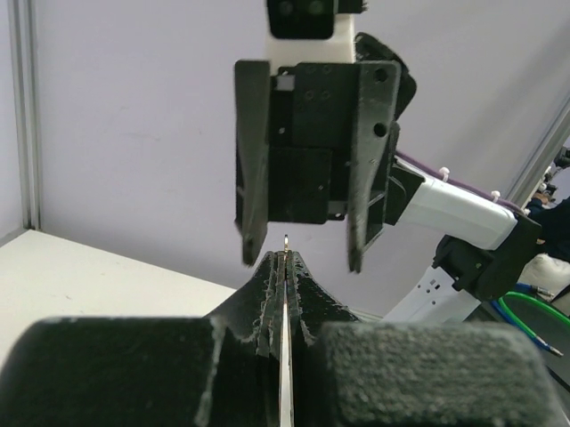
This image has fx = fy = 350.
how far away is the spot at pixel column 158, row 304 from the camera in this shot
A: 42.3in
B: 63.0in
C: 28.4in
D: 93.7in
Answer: C
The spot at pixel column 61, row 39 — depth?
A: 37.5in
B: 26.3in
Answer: B
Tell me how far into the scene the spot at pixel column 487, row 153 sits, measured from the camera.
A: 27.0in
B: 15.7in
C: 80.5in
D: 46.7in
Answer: A
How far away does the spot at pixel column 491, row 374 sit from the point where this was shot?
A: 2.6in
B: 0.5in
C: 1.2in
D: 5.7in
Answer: C
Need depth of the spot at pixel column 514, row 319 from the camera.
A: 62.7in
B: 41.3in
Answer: B
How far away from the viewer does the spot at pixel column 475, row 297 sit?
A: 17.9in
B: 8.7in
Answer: A
